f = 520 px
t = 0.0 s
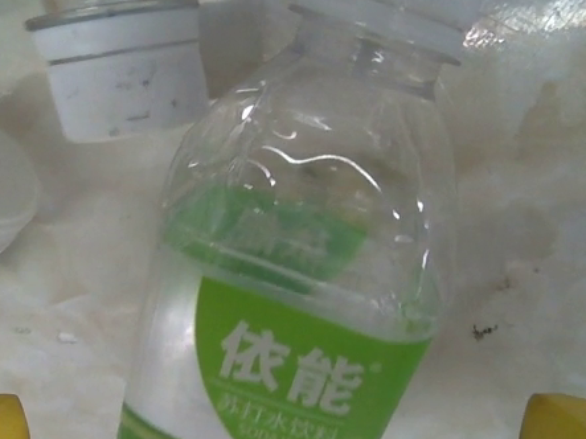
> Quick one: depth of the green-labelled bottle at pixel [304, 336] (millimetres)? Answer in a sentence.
From where the picture was taken, the green-labelled bottle at pixel [304, 336] is about 91 millimeters away.
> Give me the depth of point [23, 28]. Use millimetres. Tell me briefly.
Point [23, 28] has a depth from the camera of 135 millimeters.
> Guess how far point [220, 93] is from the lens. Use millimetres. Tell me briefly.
Point [220, 93] appears at a camera distance of 134 millimeters.
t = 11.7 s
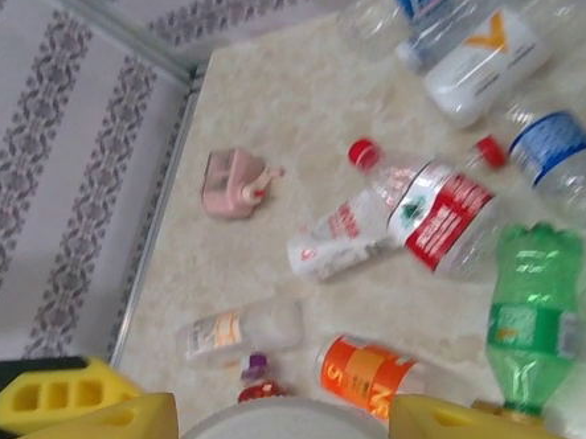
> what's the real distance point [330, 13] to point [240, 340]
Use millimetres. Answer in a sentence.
The segment joining point [330, 13] and point [240, 340] has a length of 468 millimeters.
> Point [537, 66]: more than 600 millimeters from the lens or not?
no
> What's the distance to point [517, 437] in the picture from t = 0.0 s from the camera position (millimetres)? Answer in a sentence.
Point [517, 437] in the picture from t = 0.0 s is at a depth of 159 millimeters.
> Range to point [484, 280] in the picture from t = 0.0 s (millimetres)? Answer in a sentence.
The camera sees point [484, 280] in the picture from t = 0.0 s at a depth of 143 millimeters.
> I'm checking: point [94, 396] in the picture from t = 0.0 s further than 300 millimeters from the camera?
no
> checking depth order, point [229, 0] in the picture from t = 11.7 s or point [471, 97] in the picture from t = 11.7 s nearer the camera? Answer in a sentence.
Comparing point [229, 0] in the picture from t = 11.7 s and point [471, 97] in the picture from t = 11.7 s, the smaller distance from the camera belongs to point [471, 97] in the picture from t = 11.7 s.
